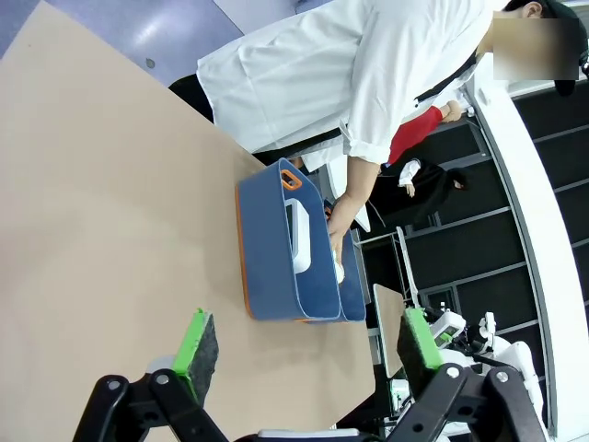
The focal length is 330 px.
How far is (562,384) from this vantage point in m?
3.23

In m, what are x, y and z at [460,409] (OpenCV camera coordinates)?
(0.054, 0.059, 0.087)

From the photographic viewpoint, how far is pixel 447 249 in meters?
4.67

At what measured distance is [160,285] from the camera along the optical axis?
366 millimetres

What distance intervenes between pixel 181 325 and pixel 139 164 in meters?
0.21

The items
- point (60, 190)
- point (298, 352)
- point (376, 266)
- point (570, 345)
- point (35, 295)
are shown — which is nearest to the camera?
point (35, 295)

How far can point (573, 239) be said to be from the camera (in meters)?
3.58

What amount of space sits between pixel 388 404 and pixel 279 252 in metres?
1.75

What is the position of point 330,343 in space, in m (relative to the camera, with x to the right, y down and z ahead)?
(0.090, 0.289, 0.788)

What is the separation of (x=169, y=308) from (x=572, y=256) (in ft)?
17.04

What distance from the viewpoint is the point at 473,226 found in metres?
4.53

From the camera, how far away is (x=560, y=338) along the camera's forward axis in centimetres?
343.2

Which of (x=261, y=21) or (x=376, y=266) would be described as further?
(x=376, y=266)

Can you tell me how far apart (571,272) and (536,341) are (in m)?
1.13

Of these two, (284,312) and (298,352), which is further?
(298,352)

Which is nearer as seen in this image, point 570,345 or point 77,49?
point 77,49

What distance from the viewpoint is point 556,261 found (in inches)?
144.36

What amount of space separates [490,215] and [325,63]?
479.7 centimetres

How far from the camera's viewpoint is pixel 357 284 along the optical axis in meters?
0.83

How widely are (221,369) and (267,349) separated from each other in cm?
12.9

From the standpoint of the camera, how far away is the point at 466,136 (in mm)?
4778

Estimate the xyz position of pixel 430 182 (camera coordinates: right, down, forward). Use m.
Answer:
(1.261, -0.401, 2.910)

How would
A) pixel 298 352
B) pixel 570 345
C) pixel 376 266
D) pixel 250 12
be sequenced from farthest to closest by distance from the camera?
pixel 376 266 → pixel 570 345 → pixel 250 12 → pixel 298 352
